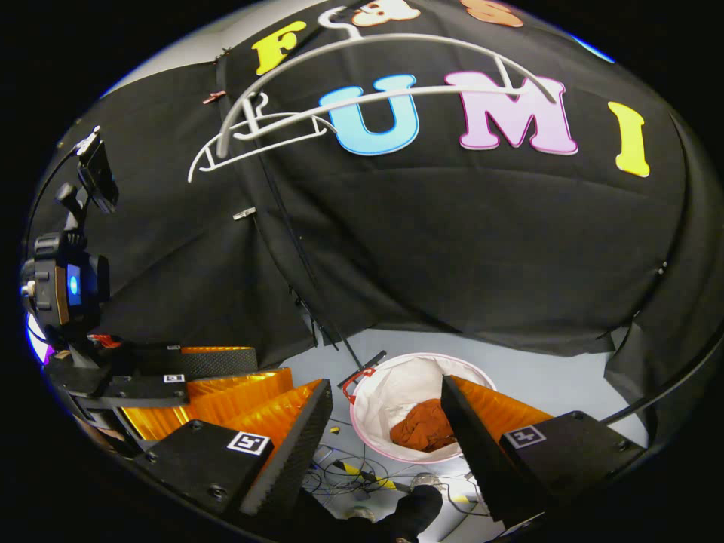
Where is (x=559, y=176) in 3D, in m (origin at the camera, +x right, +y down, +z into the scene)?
(0.548, -0.312, 0.454)

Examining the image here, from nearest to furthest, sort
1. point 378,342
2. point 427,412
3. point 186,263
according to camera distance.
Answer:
point 427,412
point 186,263
point 378,342

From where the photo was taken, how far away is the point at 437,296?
976mm

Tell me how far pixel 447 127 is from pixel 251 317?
1201 millimetres

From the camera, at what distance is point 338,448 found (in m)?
0.78

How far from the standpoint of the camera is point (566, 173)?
0.43 metres

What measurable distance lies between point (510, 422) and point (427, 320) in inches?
44.29

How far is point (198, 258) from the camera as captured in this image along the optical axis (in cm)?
80.8

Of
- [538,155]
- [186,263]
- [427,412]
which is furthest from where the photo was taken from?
[186,263]

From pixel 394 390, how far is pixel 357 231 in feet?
2.21

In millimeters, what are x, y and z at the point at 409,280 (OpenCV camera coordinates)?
(200, 45, 992)

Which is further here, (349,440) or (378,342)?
(378,342)

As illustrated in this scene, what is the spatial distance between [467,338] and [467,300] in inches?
12.02

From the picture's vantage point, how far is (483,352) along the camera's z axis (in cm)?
97.9

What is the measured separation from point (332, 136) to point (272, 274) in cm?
77.0

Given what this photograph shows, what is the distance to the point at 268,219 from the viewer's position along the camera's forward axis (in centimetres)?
98.9

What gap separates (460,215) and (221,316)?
1072mm

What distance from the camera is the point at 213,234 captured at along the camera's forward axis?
0.84 metres

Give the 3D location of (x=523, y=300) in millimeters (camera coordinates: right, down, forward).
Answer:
(628, 126, 785)

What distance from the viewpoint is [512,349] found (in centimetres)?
92.2

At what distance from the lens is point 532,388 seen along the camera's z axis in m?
0.72

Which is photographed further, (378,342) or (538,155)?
(378,342)
